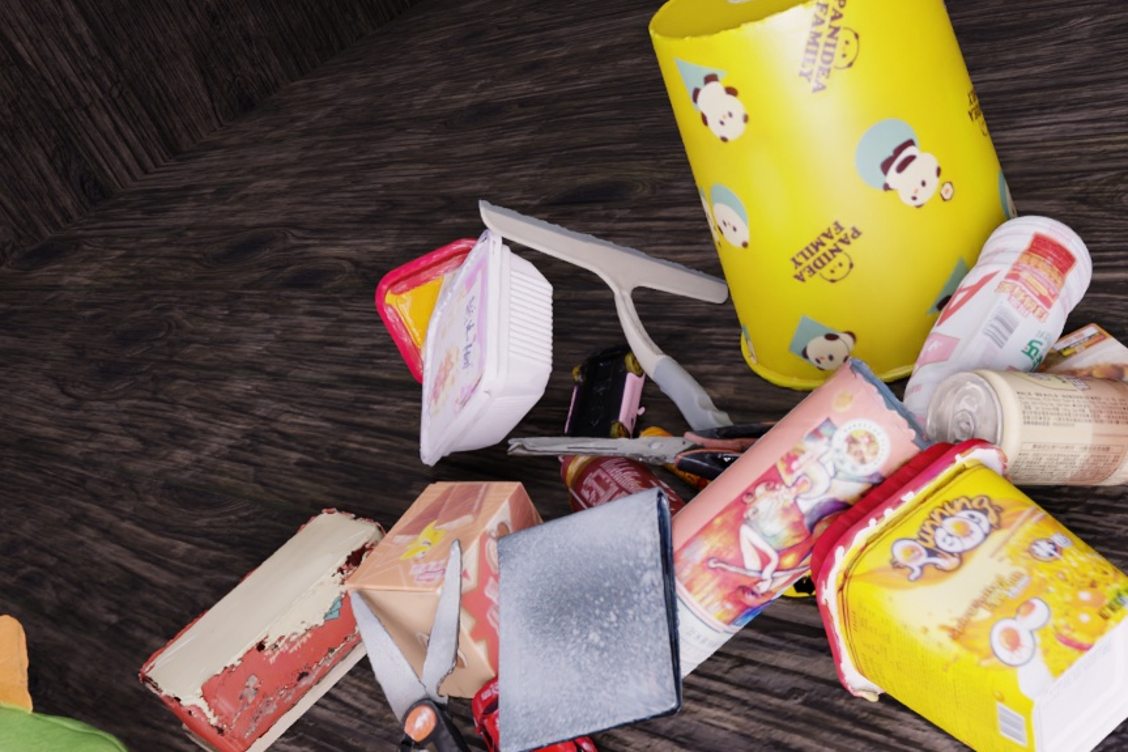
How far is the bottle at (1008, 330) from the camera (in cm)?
69.8
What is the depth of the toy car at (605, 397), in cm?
90.2
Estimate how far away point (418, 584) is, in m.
0.686
